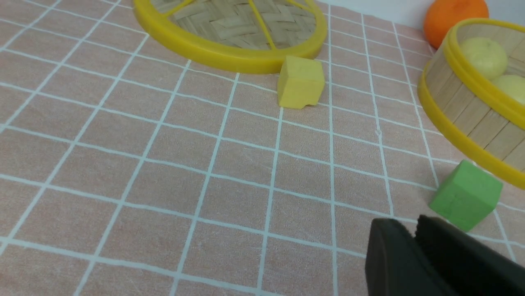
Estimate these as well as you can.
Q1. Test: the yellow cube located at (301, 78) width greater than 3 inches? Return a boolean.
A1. false

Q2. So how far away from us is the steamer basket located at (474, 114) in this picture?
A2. Approximately 13.6 inches.

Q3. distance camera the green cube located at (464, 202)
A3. I'd estimate 11.2 inches.

